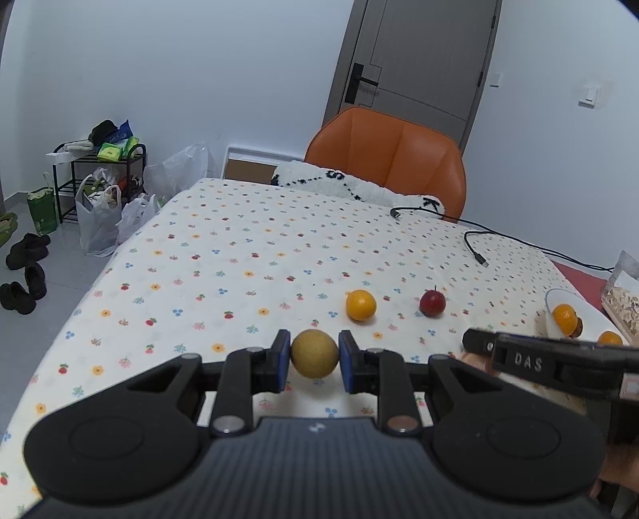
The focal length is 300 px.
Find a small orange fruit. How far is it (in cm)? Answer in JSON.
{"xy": [360, 303], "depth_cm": 22.5}
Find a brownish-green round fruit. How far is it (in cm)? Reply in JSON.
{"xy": [314, 348], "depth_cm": 14.0}
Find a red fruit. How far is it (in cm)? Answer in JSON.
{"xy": [433, 302], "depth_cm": 25.0}
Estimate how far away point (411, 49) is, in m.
1.265
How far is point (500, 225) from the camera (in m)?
1.264
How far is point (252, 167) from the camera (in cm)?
149.8
